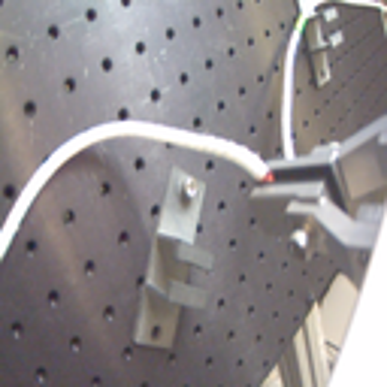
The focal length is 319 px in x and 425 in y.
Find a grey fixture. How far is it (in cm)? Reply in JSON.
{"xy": [174, 249], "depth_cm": 17.9}
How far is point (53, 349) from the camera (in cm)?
16.0
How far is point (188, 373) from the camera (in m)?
0.219
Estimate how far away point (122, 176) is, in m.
0.186
